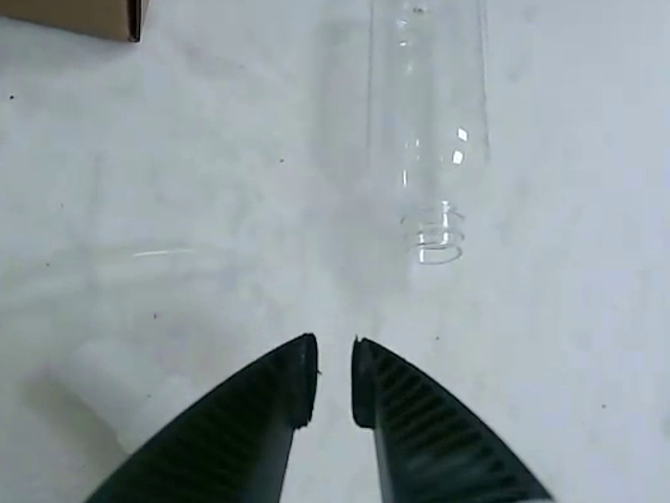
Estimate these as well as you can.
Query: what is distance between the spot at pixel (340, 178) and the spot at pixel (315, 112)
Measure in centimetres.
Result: That's roughly 2.9 centimetres.
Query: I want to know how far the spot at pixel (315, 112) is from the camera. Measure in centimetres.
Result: It's 22.4 centimetres away.
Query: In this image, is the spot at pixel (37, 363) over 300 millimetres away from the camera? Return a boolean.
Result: false
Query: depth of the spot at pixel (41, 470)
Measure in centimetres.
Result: Roughly 15.6 centimetres from the viewpoint.
